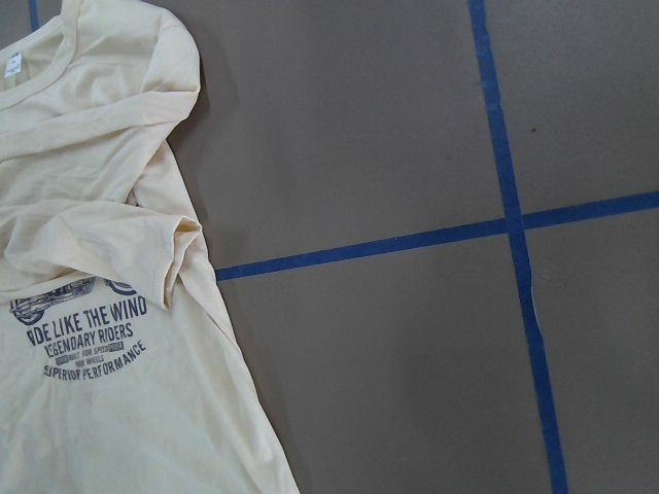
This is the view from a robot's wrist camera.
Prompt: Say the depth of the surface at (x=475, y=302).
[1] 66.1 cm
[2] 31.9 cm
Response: [2]

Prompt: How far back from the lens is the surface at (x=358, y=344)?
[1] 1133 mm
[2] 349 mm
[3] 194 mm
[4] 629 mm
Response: [2]

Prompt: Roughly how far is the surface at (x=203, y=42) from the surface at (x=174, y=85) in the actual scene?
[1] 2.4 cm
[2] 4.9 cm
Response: [2]

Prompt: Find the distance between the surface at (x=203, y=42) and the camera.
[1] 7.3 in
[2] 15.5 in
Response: [2]

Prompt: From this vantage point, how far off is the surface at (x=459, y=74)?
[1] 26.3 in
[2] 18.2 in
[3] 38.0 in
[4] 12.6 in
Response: [4]

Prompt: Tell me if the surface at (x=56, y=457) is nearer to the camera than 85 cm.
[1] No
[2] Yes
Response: [2]

